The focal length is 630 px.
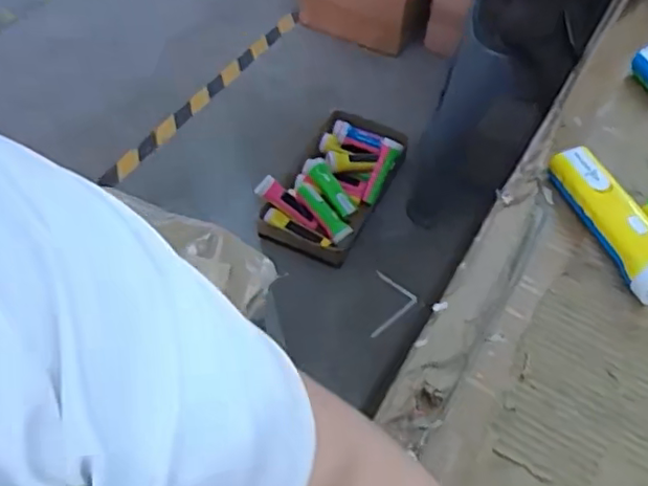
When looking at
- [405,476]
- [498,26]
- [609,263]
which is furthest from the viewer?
[498,26]

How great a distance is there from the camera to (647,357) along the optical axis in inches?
19.69

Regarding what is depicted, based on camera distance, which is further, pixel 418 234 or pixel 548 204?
pixel 418 234

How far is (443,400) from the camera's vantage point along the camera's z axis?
468 millimetres

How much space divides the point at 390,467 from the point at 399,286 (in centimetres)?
103.8

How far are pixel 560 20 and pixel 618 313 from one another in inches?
27.67

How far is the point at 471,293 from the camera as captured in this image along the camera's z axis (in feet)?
1.688

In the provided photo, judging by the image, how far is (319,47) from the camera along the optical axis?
1822 mm

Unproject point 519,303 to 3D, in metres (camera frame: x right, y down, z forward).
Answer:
(0.166, 0.051, 0.524)

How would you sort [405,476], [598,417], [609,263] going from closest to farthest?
[405,476] → [598,417] → [609,263]

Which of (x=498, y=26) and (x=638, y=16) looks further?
(x=498, y=26)

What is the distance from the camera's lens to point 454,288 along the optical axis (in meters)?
0.527

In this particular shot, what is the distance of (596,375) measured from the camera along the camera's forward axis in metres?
0.492

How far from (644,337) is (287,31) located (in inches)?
60.07

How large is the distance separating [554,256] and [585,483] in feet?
0.645

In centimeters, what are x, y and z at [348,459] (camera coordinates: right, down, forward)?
(1.2, 10.7, 31.4)

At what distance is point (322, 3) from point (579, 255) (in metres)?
1.488

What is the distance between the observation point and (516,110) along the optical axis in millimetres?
1249

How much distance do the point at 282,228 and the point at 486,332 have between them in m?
0.942

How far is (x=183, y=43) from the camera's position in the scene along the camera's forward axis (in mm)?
2001

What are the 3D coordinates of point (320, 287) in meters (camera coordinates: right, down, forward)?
(-0.005, 0.097, 1.377)

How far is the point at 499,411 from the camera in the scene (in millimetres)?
471

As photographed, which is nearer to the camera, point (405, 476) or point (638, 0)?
point (405, 476)
